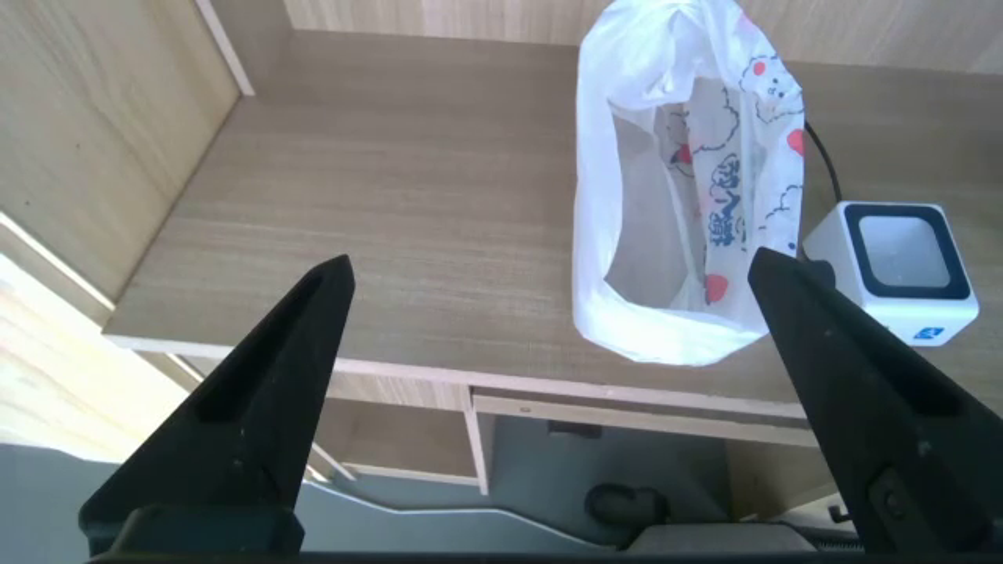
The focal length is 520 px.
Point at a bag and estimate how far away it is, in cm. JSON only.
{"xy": [688, 173], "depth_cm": 52.3}
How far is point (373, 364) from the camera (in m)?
0.430
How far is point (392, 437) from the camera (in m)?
0.979
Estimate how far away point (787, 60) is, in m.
0.656
